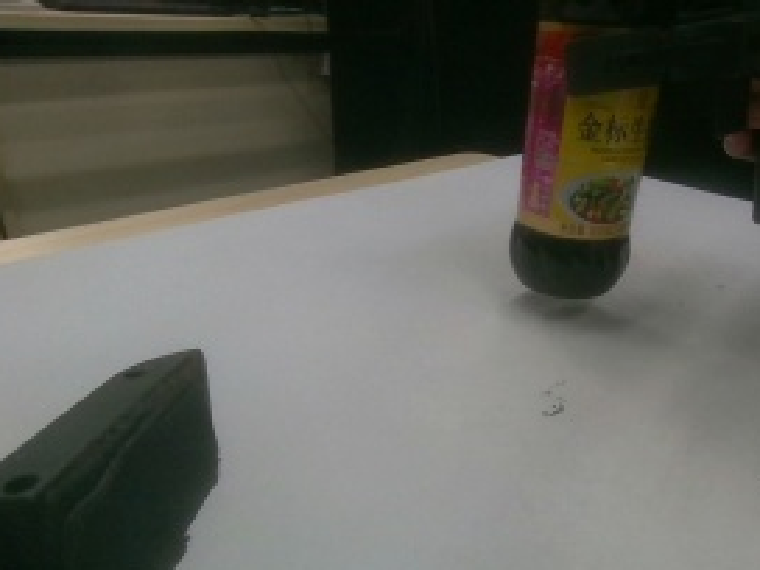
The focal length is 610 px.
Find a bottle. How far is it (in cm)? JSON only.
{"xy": [585, 129], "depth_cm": 27.7}
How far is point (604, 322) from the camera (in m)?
0.345
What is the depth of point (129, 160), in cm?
146.7
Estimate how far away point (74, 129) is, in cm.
134.6
